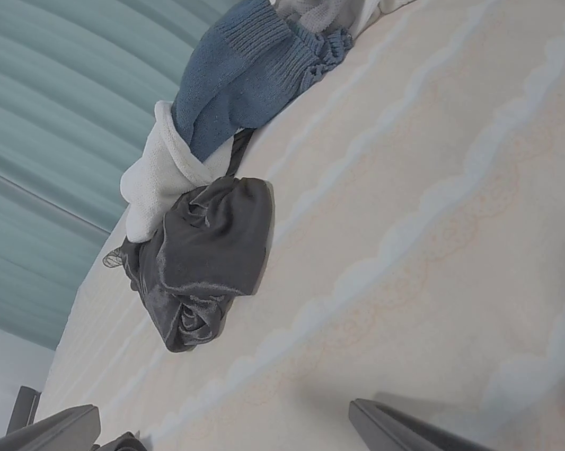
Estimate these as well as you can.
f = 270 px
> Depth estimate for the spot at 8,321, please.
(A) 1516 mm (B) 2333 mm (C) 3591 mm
(A)
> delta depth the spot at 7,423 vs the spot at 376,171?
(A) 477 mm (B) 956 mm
(B)
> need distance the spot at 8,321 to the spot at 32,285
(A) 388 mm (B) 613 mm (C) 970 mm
(B)
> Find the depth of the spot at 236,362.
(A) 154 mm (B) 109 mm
(A)
